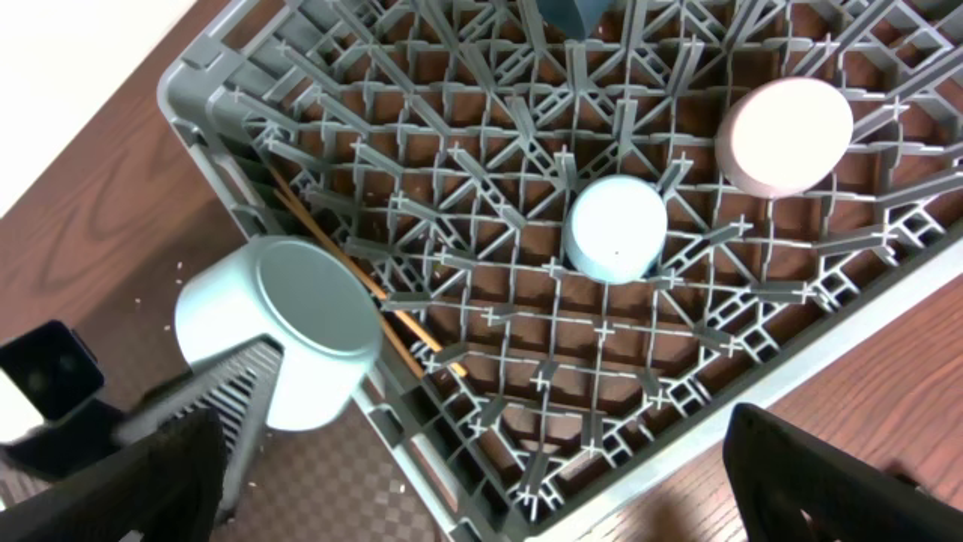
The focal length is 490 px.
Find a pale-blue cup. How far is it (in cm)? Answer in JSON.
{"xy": [617, 231], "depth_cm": 29.5}
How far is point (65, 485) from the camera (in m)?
0.066
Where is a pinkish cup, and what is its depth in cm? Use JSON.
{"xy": [783, 137], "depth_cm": 26.0}
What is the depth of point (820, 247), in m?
0.340
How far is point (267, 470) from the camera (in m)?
0.463
